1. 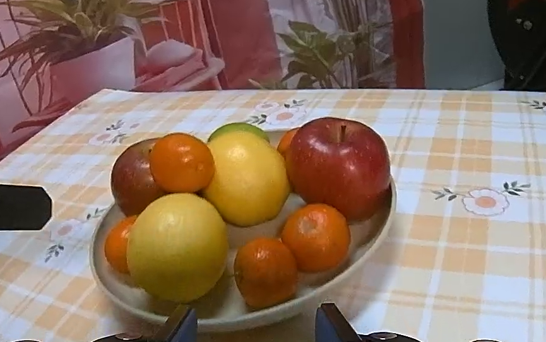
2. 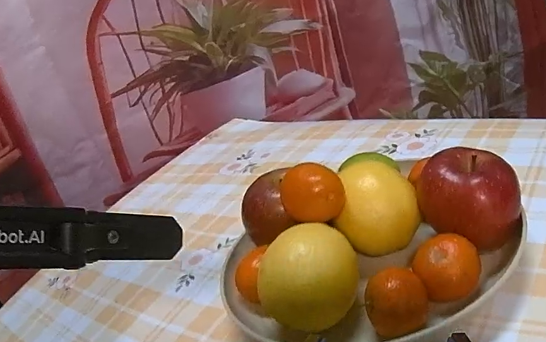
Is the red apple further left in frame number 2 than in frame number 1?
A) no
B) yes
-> A
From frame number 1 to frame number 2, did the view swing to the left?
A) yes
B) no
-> A
